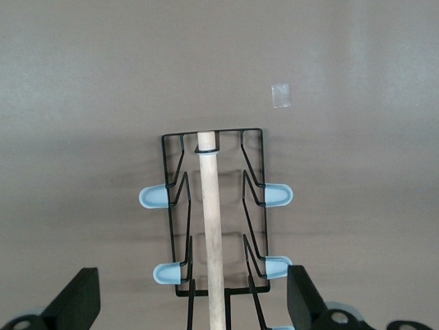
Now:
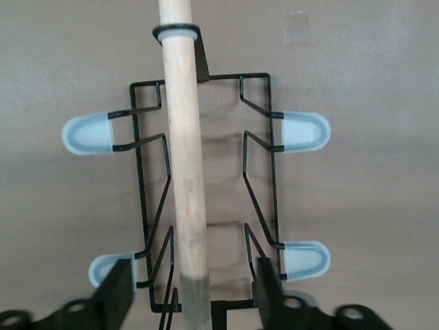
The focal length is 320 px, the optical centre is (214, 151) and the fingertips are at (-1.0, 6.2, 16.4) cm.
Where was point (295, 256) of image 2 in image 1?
[272, 264]
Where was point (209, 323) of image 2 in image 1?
[224, 310]
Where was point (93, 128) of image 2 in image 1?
[157, 193]
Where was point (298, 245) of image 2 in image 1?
[273, 258]
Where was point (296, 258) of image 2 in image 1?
[272, 266]
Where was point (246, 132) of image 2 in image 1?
[244, 171]
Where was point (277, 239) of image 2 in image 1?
[266, 245]
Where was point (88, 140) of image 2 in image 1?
[154, 200]
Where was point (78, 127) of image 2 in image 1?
[148, 193]
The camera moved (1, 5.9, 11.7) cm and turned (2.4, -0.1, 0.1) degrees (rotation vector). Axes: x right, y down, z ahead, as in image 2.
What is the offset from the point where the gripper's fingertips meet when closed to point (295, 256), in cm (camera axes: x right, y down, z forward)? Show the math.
In image 1: (272, 264)
Lens distortion: small
Corrected for the turn = (272, 264) rotated by (-2.4, 0.1, -0.1) degrees = (274, 279)
Disparity in y = 279 - 256 = 23 px
Pixels from centre = 279 - 151 = 128 px
Depth = (focal length × move down - pixels from centre × move ahead) / disparity = (320 × 5.9 - 128 × 11.7) / 23 = (1888 - 1497.6) / 23 = 390.4 / 23 = 17.0 cm
Right of the camera = (x - centre x) × depth / focal length = (295 - 214) × 17.0 / 320 = 4.3 cm
Down from the camera = (y - centre y) × depth / focal length = (256 - 151) × 17.0 / 320 = 5.6 cm
From the fingertips = (right, down, depth) - fingertips = (4.3, 5.6, 17.0) - (-1.0, 6.2, 16.4) = (5.3, -0.6, 0.6) cm
Would closing now pinch that exact spot? no
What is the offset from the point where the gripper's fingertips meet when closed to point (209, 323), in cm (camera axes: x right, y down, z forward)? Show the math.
In image 1: (224, 310)
Lens distortion: small, but the point shifts too little to triangulate reliably
Depth ≈ 14.8 cm
Right of the camera = (x - centre x) × depth / focal length = (209 - 214) × 14.8 / 320 = -0.2 cm
Down from the camera = (y - centre y) × depth / focal length = (323 - 151) × 14.8 / 320 = 8.0 cm
From the fingertips = (right, down, depth) - fingertips = (-0.2, 8.0, 14.8) - (-1.0, 6.2, 16.4) = (0.8, 1.8, -1.6) cm
Would closing now pinch that exact spot? maybe
